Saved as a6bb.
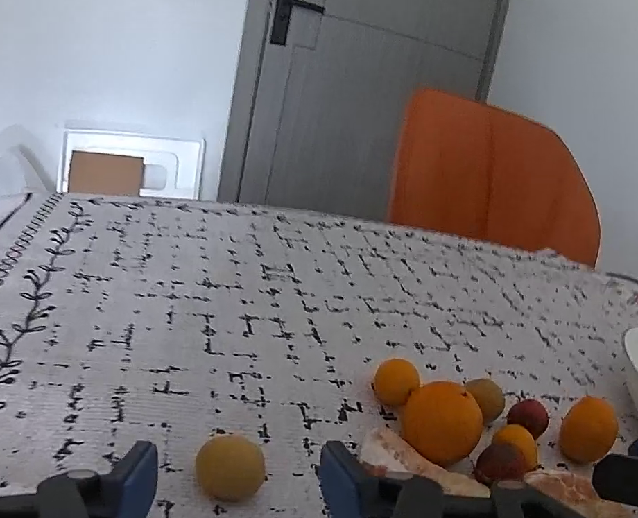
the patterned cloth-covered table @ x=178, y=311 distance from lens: 30cm
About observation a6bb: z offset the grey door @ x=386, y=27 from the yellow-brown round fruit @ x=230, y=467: 144cm
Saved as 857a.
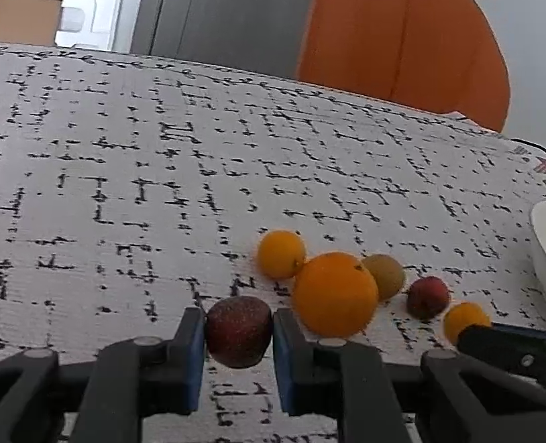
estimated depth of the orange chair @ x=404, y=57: 85cm
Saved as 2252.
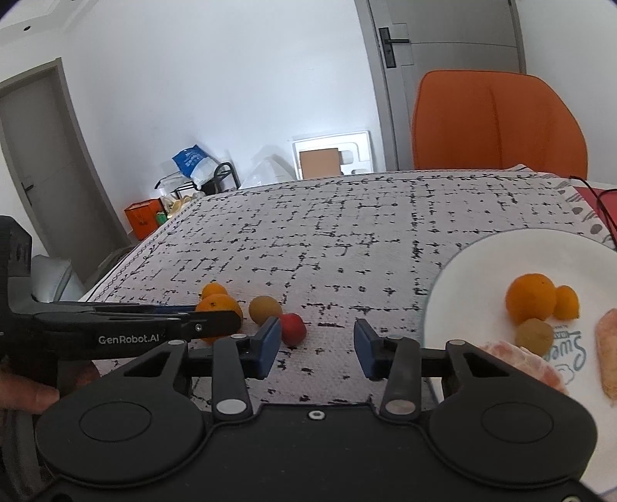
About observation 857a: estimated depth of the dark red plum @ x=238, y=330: 14cm
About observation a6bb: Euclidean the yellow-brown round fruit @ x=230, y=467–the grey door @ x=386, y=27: 171cm
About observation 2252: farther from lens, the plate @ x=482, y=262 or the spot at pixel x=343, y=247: the spot at pixel x=343, y=247
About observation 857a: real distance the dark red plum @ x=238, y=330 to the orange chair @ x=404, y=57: 82cm
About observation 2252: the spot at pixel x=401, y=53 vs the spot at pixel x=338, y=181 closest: the spot at pixel x=338, y=181
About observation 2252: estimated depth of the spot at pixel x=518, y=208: 28cm
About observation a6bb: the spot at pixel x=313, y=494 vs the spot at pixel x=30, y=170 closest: the spot at pixel x=313, y=494
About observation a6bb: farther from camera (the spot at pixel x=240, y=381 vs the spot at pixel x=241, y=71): the spot at pixel x=241, y=71
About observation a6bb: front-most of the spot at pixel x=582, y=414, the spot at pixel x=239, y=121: the spot at pixel x=582, y=414
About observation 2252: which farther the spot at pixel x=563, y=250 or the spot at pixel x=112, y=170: the spot at pixel x=112, y=170
